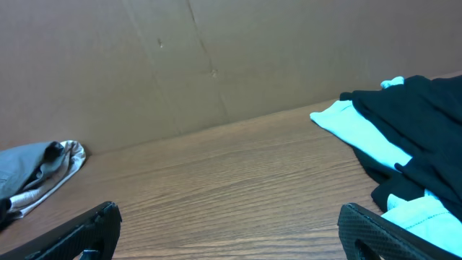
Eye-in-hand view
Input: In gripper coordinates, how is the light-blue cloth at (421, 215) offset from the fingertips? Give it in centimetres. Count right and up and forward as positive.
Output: +19.4, -10.6, +10.7
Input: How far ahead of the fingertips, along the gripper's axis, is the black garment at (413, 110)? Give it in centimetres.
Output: 31.0
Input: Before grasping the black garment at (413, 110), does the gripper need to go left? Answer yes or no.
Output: no
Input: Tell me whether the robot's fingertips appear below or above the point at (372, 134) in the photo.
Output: below
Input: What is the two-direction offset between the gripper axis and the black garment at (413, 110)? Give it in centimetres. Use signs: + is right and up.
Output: +31.8, -6.7
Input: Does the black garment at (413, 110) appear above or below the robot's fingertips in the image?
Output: above
